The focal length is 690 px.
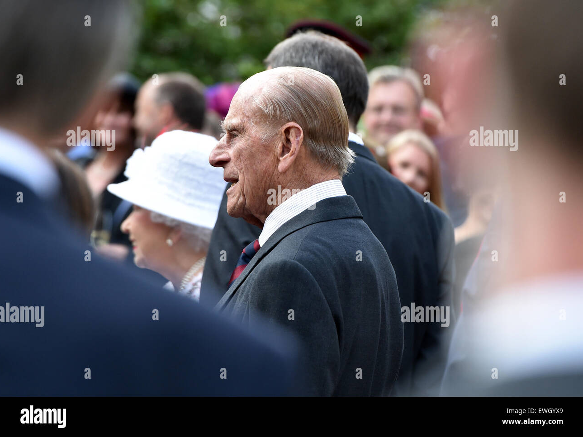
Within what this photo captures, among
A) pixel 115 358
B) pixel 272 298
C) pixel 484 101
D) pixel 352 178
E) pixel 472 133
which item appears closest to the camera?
pixel 115 358

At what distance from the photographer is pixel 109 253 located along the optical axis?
4.75 metres

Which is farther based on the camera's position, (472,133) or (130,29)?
(472,133)

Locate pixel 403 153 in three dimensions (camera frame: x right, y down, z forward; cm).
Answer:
(80, -46, 493)

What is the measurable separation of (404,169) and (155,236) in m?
2.04

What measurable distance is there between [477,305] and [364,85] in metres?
2.21

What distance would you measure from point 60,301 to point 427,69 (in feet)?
14.1

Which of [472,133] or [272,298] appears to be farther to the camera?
[272,298]

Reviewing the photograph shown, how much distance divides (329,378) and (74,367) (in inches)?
52.6

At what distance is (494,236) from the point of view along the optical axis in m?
1.09

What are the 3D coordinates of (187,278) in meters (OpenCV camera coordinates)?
(-0.53, 0.30, 3.51)

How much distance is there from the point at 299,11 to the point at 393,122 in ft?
38.0

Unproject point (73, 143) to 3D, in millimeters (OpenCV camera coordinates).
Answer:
(-642, -220, 2035)

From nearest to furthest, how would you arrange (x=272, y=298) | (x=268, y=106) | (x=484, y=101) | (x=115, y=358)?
(x=115, y=358)
(x=484, y=101)
(x=272, y=298)
(x=268, y=106)

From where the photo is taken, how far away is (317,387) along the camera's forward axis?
2.05 metres

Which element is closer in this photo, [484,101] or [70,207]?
[484,101]

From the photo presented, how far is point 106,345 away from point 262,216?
1740mm

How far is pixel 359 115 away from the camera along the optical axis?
3.21 metres

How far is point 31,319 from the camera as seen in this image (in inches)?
33.1

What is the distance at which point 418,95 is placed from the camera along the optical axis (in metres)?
5.61

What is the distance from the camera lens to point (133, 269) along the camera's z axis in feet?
2.89

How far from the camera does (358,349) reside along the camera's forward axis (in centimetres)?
221

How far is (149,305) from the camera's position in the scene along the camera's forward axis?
0.82 meters
